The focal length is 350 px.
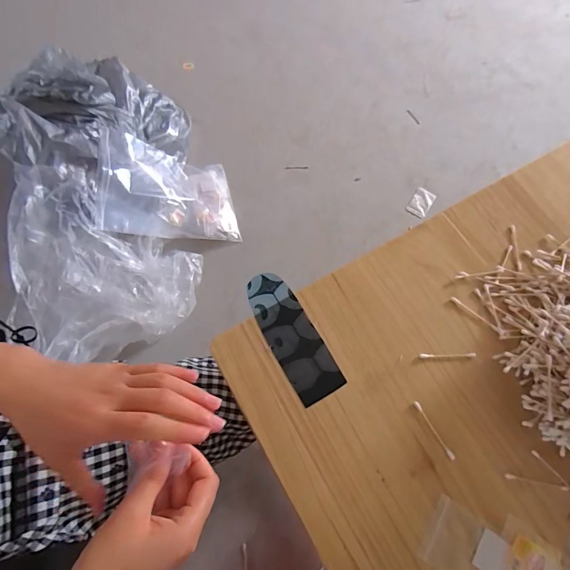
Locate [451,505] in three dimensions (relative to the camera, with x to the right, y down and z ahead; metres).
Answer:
(0.180, 0.239, 0.382)

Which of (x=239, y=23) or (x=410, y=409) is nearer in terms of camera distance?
(x=410, y=409)

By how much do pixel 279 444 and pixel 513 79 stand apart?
154.9 centimetres

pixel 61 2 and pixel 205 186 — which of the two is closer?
pixel 205 186

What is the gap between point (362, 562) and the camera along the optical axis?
36.3cm

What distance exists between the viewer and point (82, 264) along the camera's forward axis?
809 millimetres

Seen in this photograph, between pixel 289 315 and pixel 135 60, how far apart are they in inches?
51.41

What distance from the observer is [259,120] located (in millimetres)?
1207

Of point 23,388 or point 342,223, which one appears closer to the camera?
point 23,388

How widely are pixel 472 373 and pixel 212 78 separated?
1.276m

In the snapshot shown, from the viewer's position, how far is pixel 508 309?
0.467m

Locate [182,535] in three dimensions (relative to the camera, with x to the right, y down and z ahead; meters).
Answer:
(-0.075, 0.182, 0.256)

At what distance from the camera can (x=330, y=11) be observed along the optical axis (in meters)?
1.390

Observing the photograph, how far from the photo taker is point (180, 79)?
1250 mm

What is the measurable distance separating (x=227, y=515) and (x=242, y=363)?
0.572 m

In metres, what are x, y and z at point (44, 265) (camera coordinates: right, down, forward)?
(-0.569, -0.046, 0.834)

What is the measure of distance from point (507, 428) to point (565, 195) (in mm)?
370

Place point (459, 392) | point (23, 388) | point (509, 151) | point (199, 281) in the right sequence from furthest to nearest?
point (509, 151) → point (199, 281) → point (459, 392) → point (23, 388)

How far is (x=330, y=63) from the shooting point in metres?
1.272

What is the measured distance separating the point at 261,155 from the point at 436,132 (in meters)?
0.606

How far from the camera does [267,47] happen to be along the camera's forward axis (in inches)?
51.01

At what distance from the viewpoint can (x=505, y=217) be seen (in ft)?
1.700

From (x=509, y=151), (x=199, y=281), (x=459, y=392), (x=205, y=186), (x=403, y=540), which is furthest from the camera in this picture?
(x=509, y=151)
